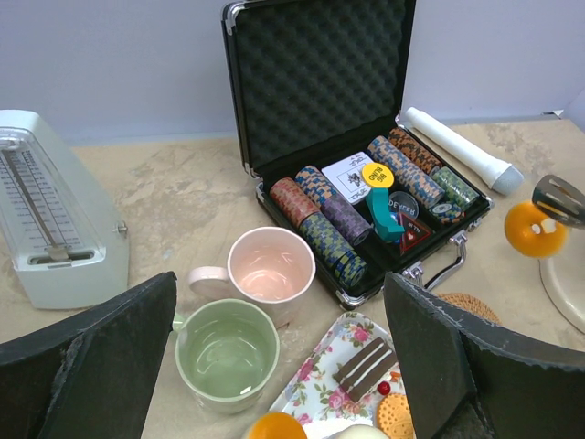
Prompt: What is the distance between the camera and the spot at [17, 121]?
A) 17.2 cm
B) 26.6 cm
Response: B

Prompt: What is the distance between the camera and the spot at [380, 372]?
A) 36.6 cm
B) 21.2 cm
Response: A

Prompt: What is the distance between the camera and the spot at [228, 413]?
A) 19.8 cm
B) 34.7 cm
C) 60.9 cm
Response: B

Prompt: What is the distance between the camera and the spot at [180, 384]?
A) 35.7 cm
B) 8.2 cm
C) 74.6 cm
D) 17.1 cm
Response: A

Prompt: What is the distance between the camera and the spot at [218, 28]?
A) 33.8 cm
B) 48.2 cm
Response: B

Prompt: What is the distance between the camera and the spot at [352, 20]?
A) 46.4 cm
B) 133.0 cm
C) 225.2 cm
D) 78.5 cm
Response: A

